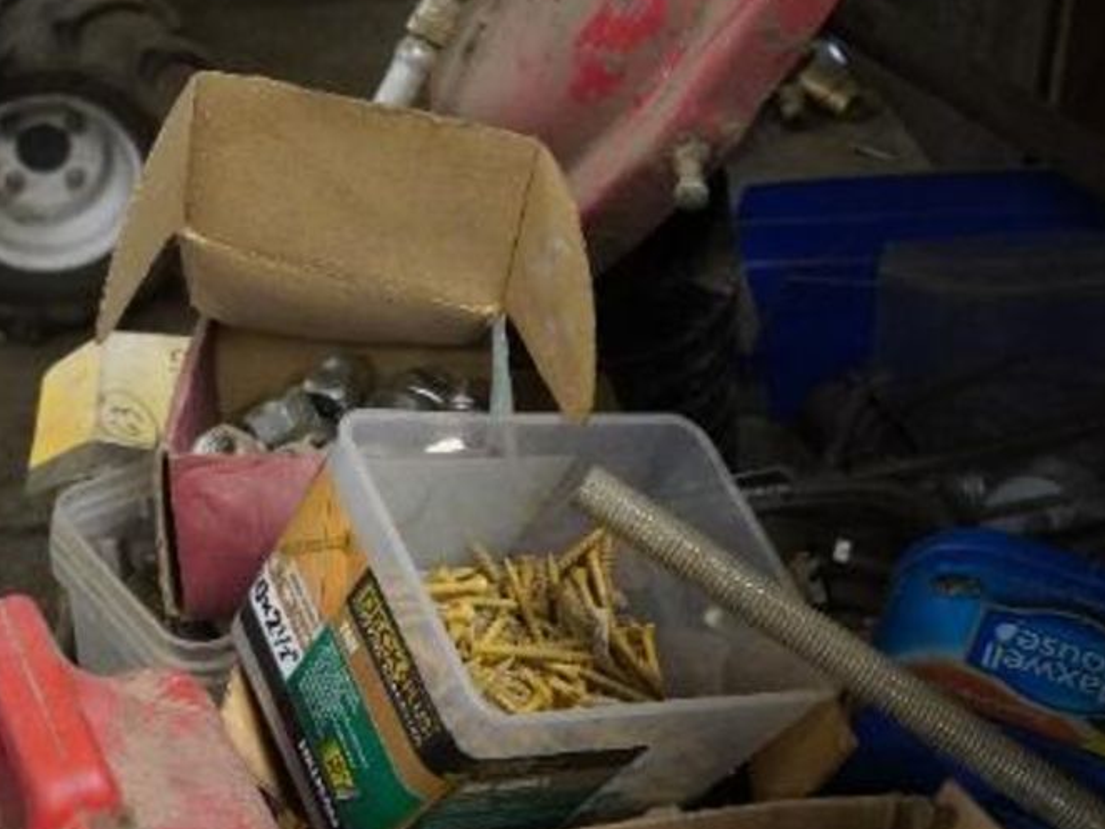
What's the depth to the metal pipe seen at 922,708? 95.3 centimeters.
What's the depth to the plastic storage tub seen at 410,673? 96.1 centimeters.
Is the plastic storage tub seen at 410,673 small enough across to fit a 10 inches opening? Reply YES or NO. YES.
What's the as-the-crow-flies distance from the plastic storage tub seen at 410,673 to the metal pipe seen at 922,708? 16.1 centimeters.
